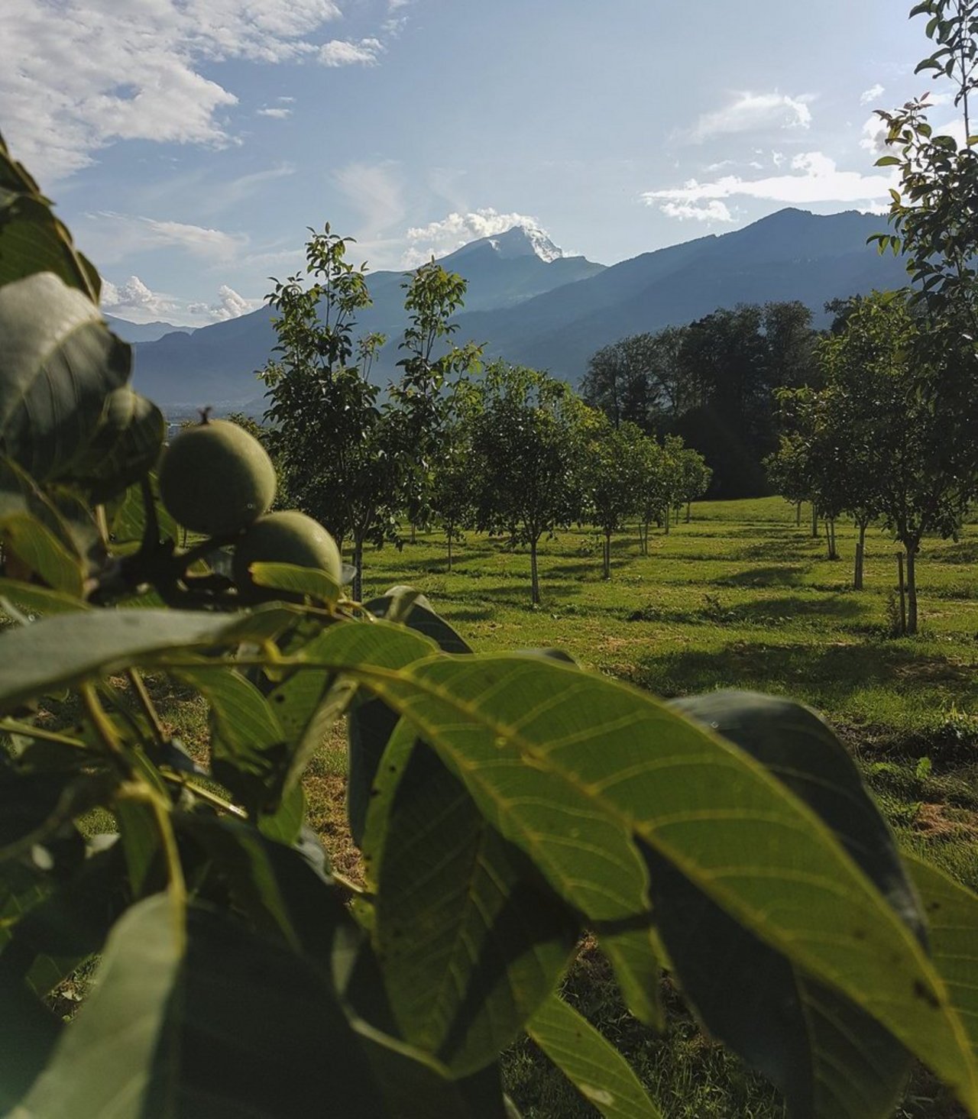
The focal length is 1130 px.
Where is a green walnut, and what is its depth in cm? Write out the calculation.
Location: (216, 478)
Edges: (171, 443), (260, 514)
Size in pixels = √((260 - 171)² + (514 - 443)²) = 114 px
Real size ≈ 4.4 cm
Depth = focal length · real size / size in pixels = 1130 · 4.4 / 114 = 43.6 cm
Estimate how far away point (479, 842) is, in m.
0.429
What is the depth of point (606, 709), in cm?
42.4
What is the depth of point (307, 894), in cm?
42.7
